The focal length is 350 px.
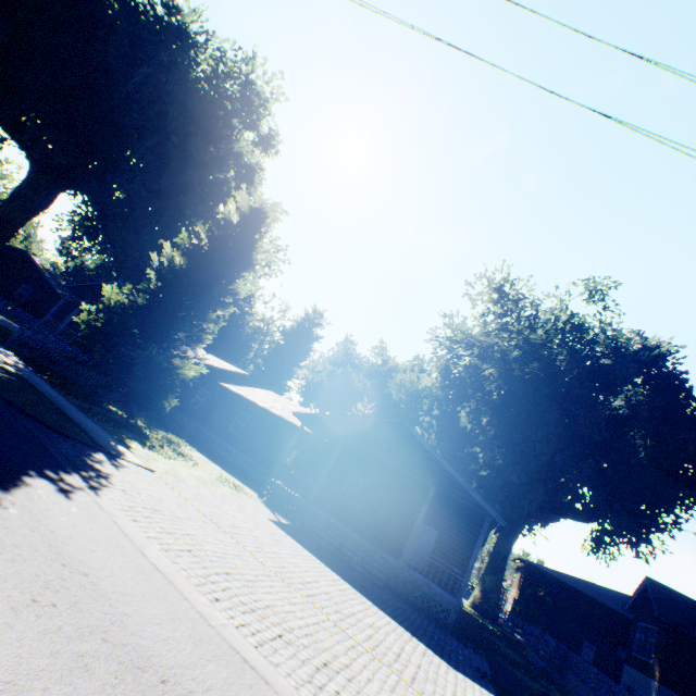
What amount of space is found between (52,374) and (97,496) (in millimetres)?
13736

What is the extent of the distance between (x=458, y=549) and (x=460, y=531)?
0.91 meters

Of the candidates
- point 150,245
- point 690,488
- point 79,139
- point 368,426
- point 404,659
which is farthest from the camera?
point 150,245

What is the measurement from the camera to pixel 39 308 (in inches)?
1544

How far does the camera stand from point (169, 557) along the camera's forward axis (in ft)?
17.7

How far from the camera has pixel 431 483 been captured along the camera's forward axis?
52.3ft

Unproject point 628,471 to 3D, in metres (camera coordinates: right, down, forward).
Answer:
(23.32, 10.28, 28.98)

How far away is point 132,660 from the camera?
10.2 feet

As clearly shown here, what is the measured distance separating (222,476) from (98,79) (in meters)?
34.0

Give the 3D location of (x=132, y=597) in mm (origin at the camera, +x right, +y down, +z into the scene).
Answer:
(-2456, 2839, 3959)

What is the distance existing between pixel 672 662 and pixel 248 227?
35287 millimetres

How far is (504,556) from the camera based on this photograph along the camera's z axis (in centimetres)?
3081

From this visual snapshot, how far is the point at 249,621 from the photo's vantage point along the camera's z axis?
4938 millimetres

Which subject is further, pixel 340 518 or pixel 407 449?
pixel 340 518

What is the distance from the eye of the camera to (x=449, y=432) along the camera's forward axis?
29234 millimetres

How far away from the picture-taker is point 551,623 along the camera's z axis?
3953cm

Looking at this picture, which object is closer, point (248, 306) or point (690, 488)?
point (690, 488)

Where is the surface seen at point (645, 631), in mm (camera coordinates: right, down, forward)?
(20072, 19118, 23484)

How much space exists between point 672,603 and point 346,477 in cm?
2296

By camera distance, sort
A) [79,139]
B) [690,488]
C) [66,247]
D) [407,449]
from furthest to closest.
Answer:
[66,247]
[79,139]
[690,488]
[407,449]

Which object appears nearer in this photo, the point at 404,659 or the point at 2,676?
the point at 2,676

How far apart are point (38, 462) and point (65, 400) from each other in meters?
7.18

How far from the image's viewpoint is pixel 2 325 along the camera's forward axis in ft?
75.8
